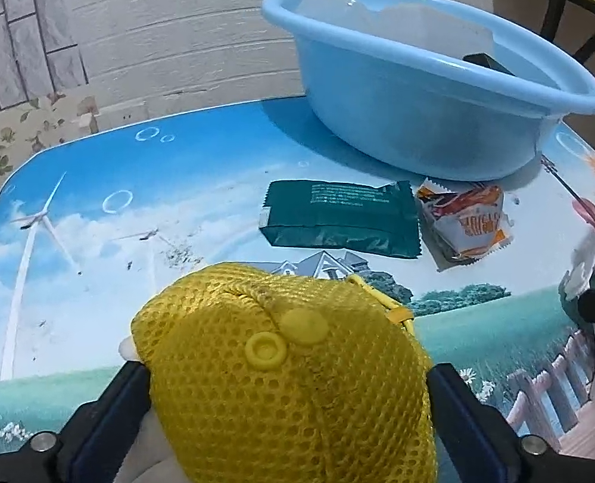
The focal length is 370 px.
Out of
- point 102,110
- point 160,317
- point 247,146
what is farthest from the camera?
point 102,110

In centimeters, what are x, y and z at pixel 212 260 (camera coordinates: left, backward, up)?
(4.3, -18.1, -0.9)

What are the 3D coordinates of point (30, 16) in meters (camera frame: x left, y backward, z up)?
(0.487, -0.445, 0.432)

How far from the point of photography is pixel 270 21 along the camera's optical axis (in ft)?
0.609

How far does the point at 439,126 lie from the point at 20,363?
25.0cm

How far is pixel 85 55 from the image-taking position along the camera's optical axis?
0.556 meters

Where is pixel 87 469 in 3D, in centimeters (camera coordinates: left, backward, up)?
(4.6, -5.9, -5.0)

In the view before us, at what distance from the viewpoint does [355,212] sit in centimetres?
19.4

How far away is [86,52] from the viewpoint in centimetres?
55.3

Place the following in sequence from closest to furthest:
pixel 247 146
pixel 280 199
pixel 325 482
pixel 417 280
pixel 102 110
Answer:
1. pixel 325 482
2. pixel 417 280
3. pixel 280 199
4. pixel 247 146
5. pixel 102 110

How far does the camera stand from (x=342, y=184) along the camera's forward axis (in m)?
0.209

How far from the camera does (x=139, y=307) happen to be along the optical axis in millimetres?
162

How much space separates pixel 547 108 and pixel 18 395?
0.296 m

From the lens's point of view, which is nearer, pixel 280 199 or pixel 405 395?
pixel 405 395

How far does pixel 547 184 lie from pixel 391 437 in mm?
258

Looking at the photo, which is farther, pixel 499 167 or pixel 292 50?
pixel 292 50

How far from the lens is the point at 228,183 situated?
223 millimetres

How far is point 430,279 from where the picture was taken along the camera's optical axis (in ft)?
0.579

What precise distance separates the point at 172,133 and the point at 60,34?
20.58 inches

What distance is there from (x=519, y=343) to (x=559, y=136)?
28.4cm

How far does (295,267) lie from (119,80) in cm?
66.1

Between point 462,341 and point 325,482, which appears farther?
point 462,341

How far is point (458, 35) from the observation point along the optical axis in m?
0.190
